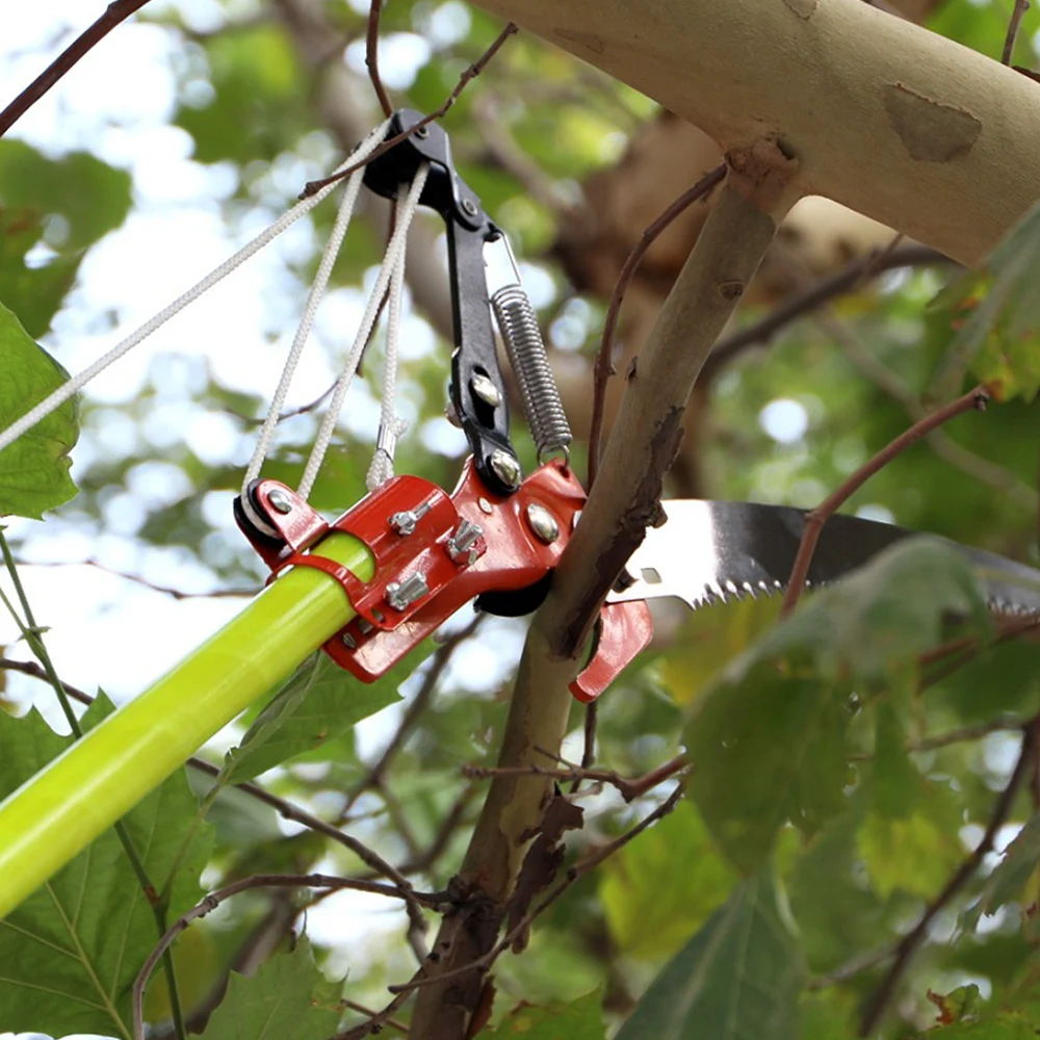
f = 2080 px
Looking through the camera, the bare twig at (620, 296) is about 70.9 cm away.
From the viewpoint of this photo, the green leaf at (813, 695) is 54.1 cm away.
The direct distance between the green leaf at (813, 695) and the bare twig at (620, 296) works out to 21.2 cm.
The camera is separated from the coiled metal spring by 71.6 cm.
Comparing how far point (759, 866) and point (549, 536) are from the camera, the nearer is point (759, 866).
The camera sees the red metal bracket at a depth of 64.8 cm.
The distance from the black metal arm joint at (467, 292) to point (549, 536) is 9.8 cm.
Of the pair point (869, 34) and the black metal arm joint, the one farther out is the black metal arm joint.
